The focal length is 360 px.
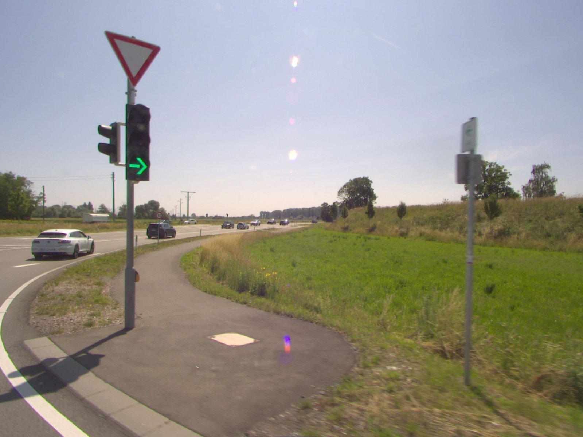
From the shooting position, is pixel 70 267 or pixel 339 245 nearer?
pixel 70 267

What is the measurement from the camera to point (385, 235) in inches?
2498

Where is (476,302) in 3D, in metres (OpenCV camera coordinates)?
(7.21, 3.14, 14.01)

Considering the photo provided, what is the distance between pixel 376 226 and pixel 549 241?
34.5 meters

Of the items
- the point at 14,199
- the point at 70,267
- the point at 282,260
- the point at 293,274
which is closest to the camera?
the point at 70,267

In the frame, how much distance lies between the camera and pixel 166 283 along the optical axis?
472 inches

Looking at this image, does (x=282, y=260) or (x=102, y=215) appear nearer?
(x=282, y=260)

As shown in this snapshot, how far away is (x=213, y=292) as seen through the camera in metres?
10.1

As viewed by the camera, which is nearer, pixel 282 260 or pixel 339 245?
pixel 282 260

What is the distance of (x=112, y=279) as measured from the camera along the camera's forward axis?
12456 millimetres

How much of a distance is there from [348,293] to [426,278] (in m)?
6.16

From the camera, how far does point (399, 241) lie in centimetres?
5078

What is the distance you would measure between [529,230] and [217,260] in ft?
134

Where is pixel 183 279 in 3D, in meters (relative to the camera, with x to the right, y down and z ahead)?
(-3.96, 2.15, 13.07)

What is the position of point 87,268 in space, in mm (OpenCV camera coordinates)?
(-7967, 1882, 13841)

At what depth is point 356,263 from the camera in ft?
79.5

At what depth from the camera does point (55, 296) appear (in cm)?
830

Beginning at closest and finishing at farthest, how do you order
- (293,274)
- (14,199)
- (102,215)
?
(293,274) < (14,199) < (102,215)

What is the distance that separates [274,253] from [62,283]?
68.2ft

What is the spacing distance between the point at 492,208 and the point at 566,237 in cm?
904

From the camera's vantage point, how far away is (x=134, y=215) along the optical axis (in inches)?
227

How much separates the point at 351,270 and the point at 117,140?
1779cm

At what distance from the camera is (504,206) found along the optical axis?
5058 centimetres
